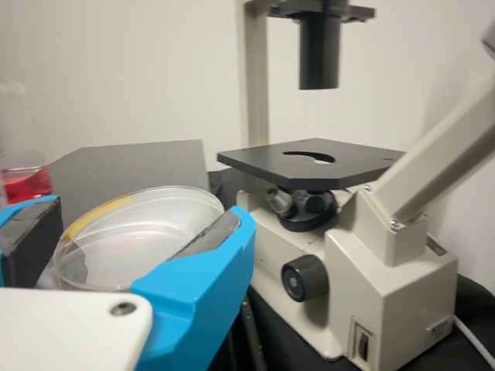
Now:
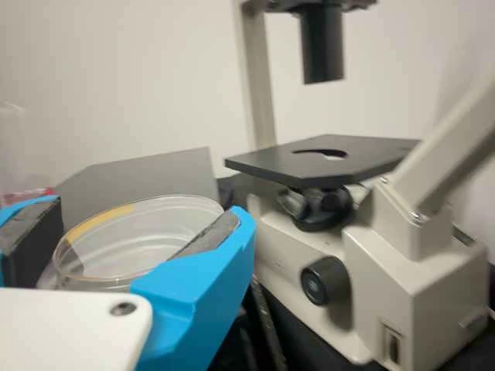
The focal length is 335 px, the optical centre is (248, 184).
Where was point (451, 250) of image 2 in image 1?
[423, 258]
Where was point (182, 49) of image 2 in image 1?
[182, 40]
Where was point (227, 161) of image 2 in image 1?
[219, 155]
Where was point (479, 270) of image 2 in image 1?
[446, 280]
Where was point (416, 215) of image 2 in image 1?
[393, 222]
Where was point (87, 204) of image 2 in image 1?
[79, 187]
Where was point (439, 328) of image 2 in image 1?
[407, 329]
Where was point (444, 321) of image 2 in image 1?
[411, 323]
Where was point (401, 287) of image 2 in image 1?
[375, 289]
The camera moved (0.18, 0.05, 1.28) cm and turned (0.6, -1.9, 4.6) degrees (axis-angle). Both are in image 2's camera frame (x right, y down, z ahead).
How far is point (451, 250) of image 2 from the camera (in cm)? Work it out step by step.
Same point in image 1: (423, 258)
Lens distortion: small
Corrected for the turn = (423, 258) rotated by (-0.6, 1.9, -4.6) degrees = (443, 248)
Parallax in x = 443 - 451 = -8 px, too small to triangulate
Estimated depth ≈ 30.5 cm
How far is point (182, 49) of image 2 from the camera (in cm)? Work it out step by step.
Same point in image 1: (182, 40)
Lens distortion: small
Corrected for the turn = (182, 40) rotated by (-0.6, 1.9, -4.6) degrees = (183, 50)
Parallax in x = 183 - 182 = 1 px, too small to triangulate
Estimated depth ≈ 99.8 cm
